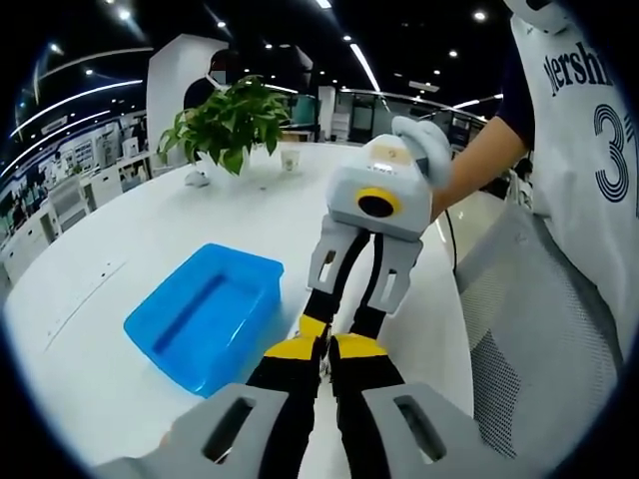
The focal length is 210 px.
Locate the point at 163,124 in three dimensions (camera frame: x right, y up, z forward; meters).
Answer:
(-2.455, 1.782, 2.153)

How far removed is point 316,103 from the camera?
150.1 centimetres

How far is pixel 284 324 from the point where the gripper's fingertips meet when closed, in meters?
0.123

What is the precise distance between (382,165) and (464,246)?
230.9 cm

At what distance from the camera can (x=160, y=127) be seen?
7.058 ft

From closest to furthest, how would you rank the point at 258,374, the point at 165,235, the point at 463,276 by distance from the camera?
the point at 258,374
the point at 463,276
the point at 165,235

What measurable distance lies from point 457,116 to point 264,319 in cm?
654.2

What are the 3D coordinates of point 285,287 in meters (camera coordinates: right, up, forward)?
(-0.051, -0.063, 0.273)

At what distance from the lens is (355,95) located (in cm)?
499.2

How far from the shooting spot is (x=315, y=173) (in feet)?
2.496

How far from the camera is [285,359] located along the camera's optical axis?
0.079 meters

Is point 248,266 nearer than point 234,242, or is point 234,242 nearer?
point 248,266

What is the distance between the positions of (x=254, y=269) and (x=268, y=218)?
0.212 meters

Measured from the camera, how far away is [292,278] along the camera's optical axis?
28.9 centimetres

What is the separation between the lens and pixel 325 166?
2.876ft

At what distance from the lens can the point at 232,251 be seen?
0.247 meters

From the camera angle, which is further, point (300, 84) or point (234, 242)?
point (300, 84)

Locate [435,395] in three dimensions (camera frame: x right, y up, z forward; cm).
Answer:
(3.6, -5.0, 4.7)

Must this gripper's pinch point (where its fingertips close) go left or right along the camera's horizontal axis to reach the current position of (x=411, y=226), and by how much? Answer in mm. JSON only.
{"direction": "right", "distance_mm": 56}

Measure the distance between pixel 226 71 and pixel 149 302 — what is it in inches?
59.84

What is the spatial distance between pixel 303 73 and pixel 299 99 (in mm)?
325

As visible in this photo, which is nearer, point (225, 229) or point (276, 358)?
point (276, 358)

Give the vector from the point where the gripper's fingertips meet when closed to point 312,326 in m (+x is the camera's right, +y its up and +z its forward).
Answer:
(-0.012, -0.006, 0.032)

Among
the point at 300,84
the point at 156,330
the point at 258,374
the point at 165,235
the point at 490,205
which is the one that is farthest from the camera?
the point at 490,205

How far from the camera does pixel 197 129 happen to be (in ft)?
1.418

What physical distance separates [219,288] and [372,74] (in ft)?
19.104

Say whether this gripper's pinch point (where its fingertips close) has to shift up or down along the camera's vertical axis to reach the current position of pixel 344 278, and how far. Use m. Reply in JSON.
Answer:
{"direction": "up", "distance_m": 0.027}
